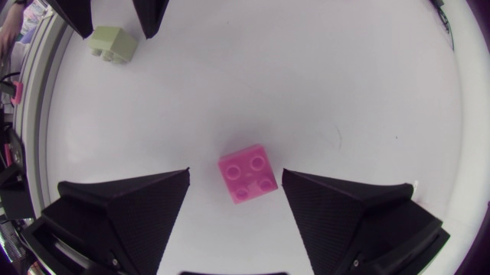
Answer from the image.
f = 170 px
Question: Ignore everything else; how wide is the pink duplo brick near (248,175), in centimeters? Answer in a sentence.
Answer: The true width of the pink duplo brick near (248,175) is 3.1 cm.

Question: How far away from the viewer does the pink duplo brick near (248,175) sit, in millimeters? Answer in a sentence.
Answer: The distance between the lens and the pink duplo brick near (248,175) is 108 mm.

